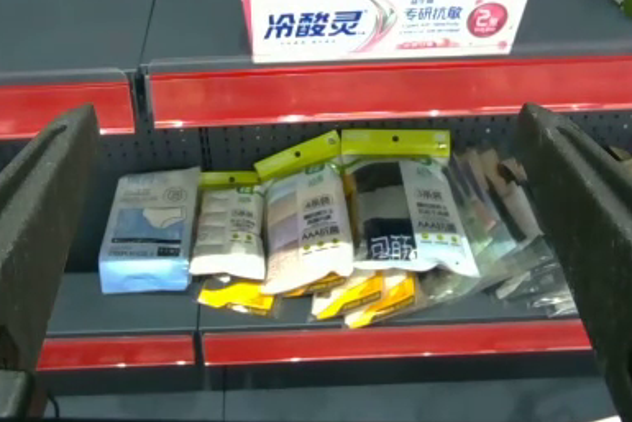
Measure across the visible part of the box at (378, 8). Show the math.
True size ≈ 18.3 cm
Endpoints: (244, 13), (526, 3)
Apparent size = √((526 - 244)² + (13 - 3)²) = 282 px
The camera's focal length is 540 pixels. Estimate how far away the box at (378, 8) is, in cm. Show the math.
Distance = focal length × true size / apparent size = 540 × 18.3 / 282 = 35.0 cm
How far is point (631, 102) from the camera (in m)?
0.40
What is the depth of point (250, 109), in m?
0.38
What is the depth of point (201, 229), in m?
0.76
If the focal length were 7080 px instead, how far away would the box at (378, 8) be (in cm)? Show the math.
Distance = focal length × true size / apparent size = 7080 × 18.3 / 282 = 459.4 cm
